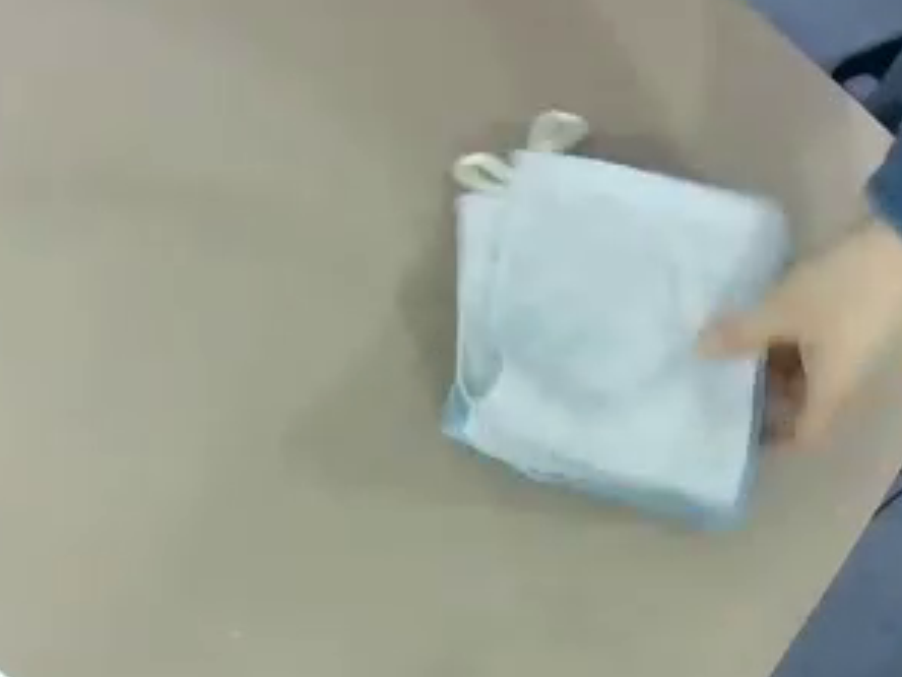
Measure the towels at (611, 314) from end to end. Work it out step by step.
Physical span ≈ 17.8 cm
Edges: (572, 486), (645, 171)
Span in the image = √((645 − 572)² + (486 − 171)²) = 323 px
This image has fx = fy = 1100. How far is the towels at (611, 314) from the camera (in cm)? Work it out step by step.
Depth = focal length × physical span ÷ span in the image = 1100 × 17.8 ÷ 323 = 60.6 cm
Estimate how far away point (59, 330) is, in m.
0.574
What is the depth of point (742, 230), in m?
0.590
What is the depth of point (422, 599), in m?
0.605
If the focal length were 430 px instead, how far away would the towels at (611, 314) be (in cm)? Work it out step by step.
Depth = focal length × physical span ÷ span in the image = 430 × 17.8 ÷ 323 = 23.7 cm
